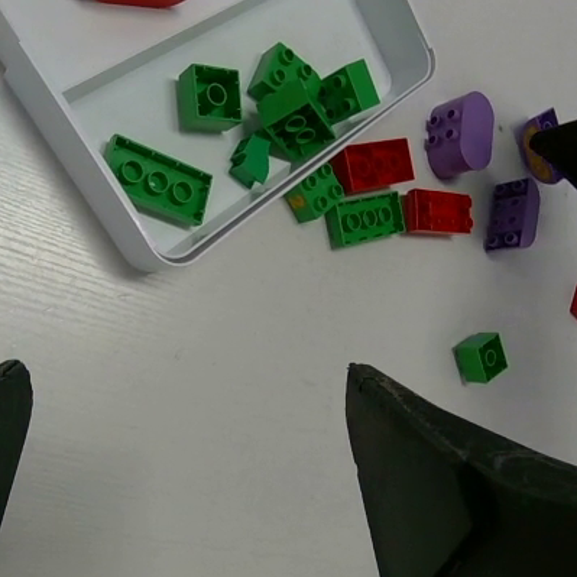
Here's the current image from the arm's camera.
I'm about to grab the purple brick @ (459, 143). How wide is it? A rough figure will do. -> 5 cm
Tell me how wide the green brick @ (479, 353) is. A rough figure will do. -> 4 cm
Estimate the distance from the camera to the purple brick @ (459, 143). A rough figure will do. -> 43 cm
